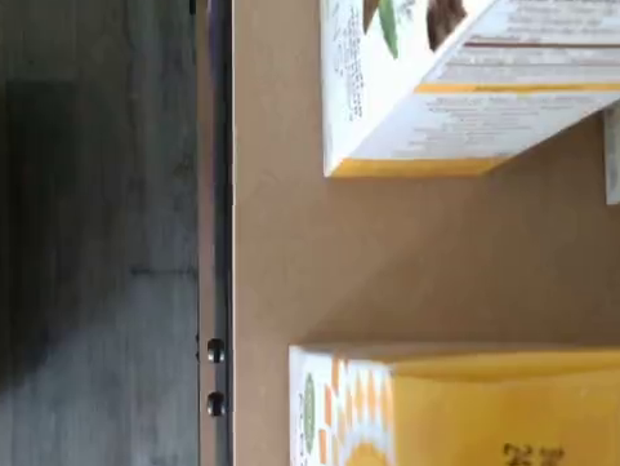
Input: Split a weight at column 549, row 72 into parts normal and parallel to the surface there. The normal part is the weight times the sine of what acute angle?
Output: approximately 0 deg
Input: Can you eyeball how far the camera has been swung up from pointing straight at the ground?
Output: approximately 11 deg
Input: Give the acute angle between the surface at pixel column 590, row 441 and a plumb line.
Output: approximately 84 deg
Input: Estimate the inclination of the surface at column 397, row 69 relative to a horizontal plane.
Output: approximately 90 deg
